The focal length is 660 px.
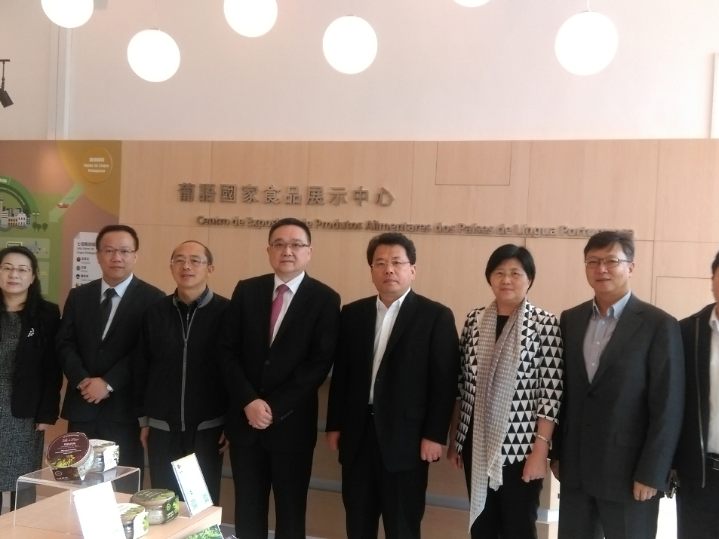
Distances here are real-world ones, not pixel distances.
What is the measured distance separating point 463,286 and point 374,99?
5.76 feet

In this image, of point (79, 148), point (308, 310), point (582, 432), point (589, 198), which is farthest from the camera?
point (79, 148)

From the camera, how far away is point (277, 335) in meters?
2.93

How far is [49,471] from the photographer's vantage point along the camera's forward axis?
204cm

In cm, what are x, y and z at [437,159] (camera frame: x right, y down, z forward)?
(63, -88, 522)

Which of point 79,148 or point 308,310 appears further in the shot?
point 79,148

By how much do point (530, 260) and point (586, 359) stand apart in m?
0.44

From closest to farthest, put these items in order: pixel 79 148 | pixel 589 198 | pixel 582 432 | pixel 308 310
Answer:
pixel 582 432
pixel 308 310
pixel 589 198
pixel 79 148

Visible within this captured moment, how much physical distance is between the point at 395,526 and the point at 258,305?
3.70ft

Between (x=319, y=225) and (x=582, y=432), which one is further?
(x=319, y=225)

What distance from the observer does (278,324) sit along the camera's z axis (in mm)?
2992

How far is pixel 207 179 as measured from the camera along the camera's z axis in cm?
573

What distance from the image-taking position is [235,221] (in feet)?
18.6

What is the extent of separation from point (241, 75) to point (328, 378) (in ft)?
11.0

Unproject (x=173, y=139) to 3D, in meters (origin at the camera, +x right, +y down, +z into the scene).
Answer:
(-1.69, -1.19, 6.00)

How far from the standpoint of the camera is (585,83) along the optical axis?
16.7 feet

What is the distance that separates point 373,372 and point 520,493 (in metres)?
0.77

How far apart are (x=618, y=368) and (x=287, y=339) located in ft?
4.54

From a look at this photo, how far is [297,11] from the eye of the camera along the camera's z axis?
5705mm

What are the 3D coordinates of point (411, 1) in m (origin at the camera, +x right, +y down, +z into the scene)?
(0.43, -2.23, 5.43)

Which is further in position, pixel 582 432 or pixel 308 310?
pixel 308 310

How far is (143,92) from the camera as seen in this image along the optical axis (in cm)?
606

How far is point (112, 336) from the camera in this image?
319 centimetres
